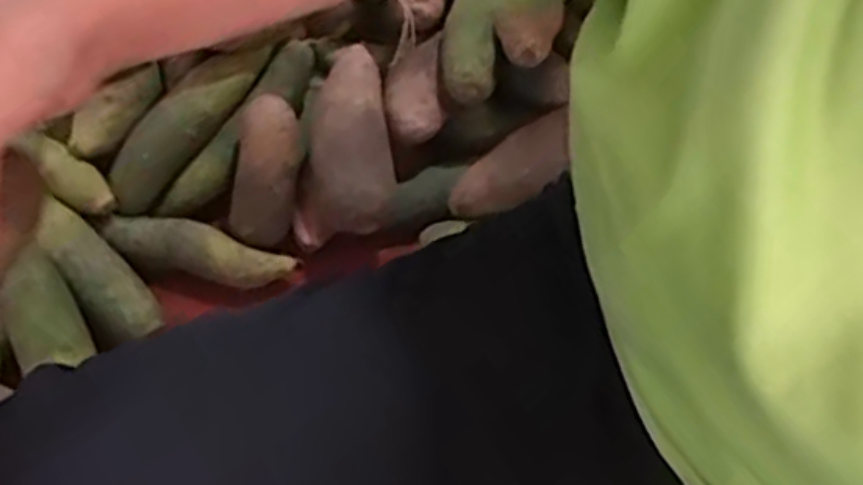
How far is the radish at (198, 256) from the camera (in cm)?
85.3
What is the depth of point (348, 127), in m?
0.824
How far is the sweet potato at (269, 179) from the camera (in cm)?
83.8
